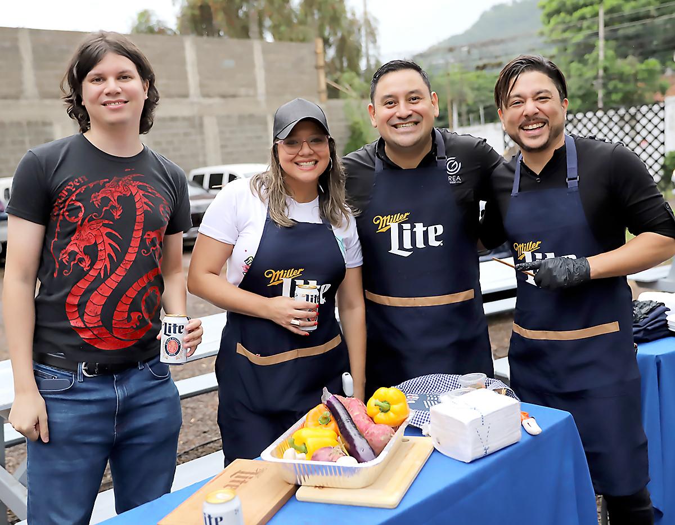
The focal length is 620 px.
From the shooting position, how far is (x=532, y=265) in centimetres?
219

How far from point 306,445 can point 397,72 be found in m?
1.51

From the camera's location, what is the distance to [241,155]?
17516mm

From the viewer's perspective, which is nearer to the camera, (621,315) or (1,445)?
(621,315)

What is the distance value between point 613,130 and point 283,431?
47.6 feet

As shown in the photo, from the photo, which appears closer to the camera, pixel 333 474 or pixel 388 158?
pixel 333 474

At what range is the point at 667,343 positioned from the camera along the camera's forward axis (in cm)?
272

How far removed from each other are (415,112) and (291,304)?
914mm

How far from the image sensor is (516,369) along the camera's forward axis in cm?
245

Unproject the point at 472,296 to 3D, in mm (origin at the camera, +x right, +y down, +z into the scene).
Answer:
(558, 142, 2559)

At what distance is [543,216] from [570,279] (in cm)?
28

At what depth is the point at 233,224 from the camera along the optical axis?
2189 mm

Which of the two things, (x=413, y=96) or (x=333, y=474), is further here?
(x=413, y=96)

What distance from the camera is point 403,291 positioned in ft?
8.17

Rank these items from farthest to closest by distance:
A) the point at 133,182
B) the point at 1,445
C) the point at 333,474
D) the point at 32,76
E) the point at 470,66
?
the point at 470,66
the point at 32,76
the point at 1,445
the point at 133,182
the point at 333,474

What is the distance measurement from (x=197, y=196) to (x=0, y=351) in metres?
5.16

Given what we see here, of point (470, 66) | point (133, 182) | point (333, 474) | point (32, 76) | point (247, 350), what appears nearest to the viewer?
point (333, 474)

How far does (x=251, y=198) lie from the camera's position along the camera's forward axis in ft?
7.26

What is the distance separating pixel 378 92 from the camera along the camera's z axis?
245 centimetres

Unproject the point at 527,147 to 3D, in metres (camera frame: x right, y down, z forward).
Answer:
(0.70, -0.42, 2.29)

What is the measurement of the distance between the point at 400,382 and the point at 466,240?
2.12 feet

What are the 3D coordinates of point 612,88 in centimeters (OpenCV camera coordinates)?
(952, -602, 2150)

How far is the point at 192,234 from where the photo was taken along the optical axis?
11.0 meters
